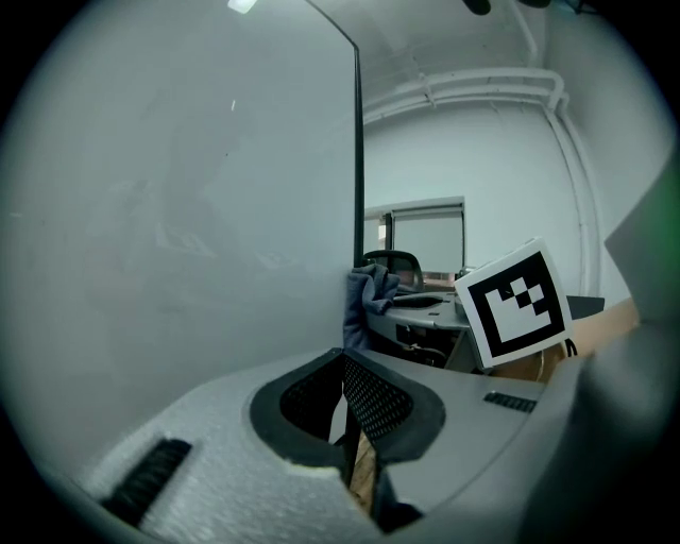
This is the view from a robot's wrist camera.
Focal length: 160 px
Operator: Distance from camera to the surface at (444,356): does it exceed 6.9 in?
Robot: no
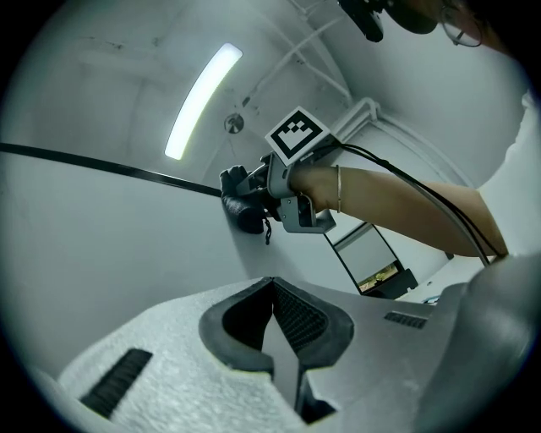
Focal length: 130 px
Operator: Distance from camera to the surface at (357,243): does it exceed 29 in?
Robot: yes
